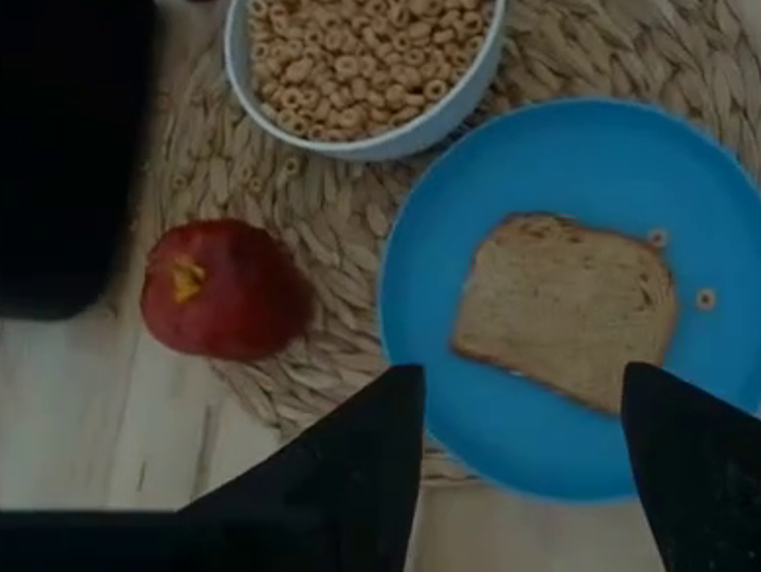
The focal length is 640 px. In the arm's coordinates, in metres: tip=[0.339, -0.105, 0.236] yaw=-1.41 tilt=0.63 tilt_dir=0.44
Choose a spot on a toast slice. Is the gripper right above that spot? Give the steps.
Toast slice: at (568, 304)
Spot straight below the gripper: (585, 430)
Offset right in the picture ≈ -0.006 m
Offset up in the picture ≈ 0.063 m
Picture right, in the arm's axes = (cos(yaw), sin(yaw)) = (cos(-1.41), sin(-1.41)) = (0.160, -0.987)
Picture up, in the arm's axes = (-sin(yaw), cos(yaw)) = (0.987, 0.160)
Move = offset right × picture right + offset up × picture up = -0.006 × (0.160, -0.987) + 0.063 × (0.987, 0.160) = (0.061, 0.016) m
Target = tip + move = (0.339, -0.105) + (0.061, 0.016) = (0.400, -0.089) m
Length of the move = √(0.061² + 0.016²) = 0.063 m
Lined up (within 0.02 m)? 0.063 ≥ 0.02, so no
